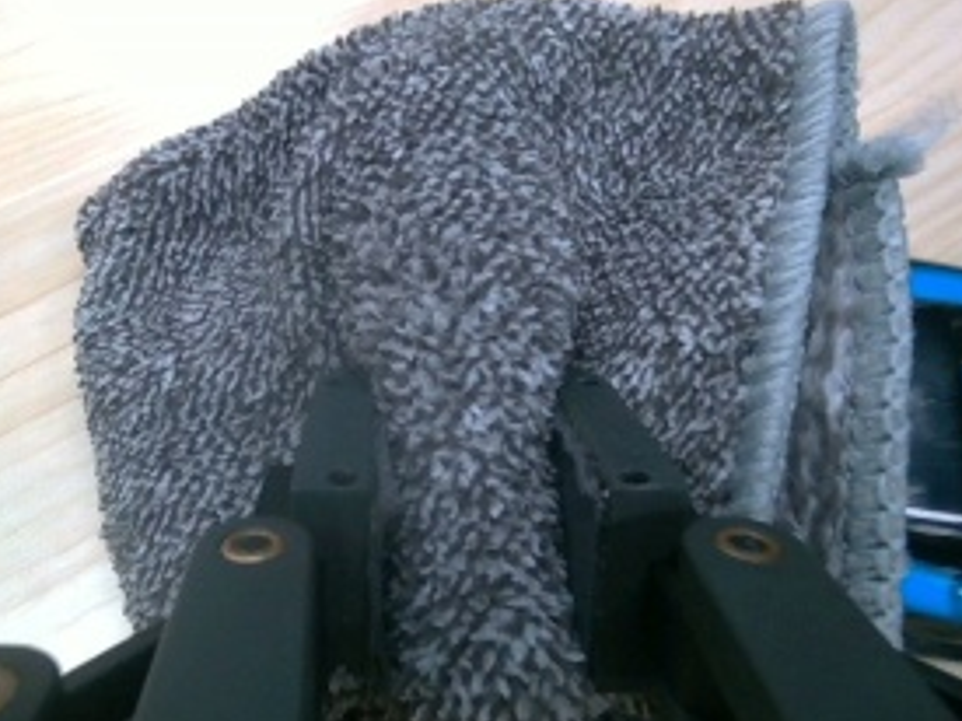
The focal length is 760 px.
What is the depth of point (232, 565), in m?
0.064
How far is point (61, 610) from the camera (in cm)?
12.2
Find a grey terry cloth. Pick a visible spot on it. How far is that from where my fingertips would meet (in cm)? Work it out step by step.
Where the fingertips would meet: at (449, 428), depth ≈ 11.4 cm
Grey terry cloth: at (540, 183), depth ≈ 9.1 cm
Forward = object depth − fingertip depth = 9.1 − 11.4 = -2.3 cm
Right of the fingertips ≈ 0.9 cm
Down from the fingertips ≈ -3.1 cm
Straight-line distance = √(forward² + right² + down²) = √((-2.3)² + 0.9² + (-3.1)²) = 4.0 cm
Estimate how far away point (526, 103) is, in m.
0.097
